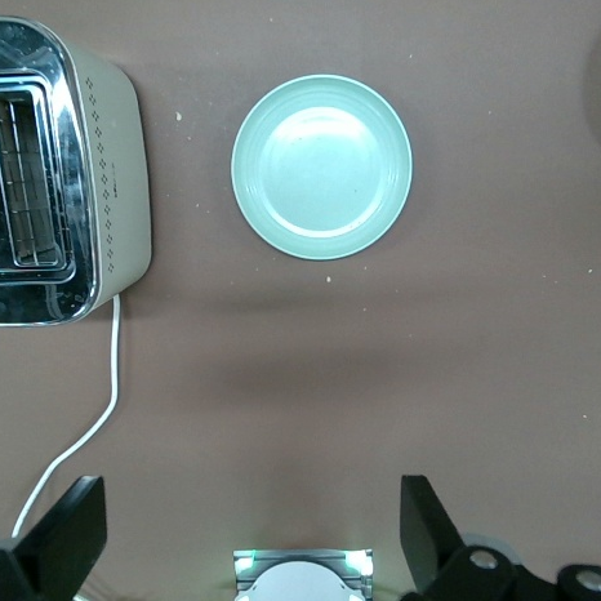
left-right and up-down from the gripper axis to the toaster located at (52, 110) - left 6.9 in / up 7.4 in
